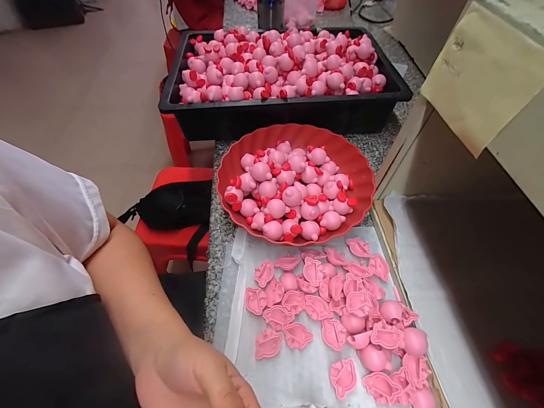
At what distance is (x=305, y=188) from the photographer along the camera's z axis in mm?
390

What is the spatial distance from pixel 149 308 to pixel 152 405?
75mm

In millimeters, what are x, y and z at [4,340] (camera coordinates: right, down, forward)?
(-151, 78, 140)

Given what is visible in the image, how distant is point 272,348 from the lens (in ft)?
0.945

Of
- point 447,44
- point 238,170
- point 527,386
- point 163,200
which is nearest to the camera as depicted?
point 447,44

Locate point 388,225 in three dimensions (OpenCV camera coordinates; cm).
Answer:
(17.6, 3.3, 37.3)

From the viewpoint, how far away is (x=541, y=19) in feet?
0.527

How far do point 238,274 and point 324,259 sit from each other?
12.3cm

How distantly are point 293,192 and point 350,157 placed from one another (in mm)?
152

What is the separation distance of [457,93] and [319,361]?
0.310 metres

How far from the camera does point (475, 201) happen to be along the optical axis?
0.376 meters

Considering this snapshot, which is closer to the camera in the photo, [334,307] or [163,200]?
[334,307]

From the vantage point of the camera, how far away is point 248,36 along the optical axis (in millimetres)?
553

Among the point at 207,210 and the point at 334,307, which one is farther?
the point at 207,210

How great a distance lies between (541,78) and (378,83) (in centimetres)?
38.0

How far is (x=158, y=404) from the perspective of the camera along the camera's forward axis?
0.566 ft

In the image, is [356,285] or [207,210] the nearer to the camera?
[356,285]

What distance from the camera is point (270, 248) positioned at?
368 mm

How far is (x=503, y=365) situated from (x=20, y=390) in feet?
1.374

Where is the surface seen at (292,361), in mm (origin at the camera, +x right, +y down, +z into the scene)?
(24, 186, 290)

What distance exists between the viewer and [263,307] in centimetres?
30.8

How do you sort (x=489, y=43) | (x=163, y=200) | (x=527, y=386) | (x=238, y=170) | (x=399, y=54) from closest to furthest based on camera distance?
(x=489, y=43), (x=527, y=386), (x=238, y=170), (x=163, y=200), (x=399, y=54)

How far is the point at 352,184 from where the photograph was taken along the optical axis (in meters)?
0.421
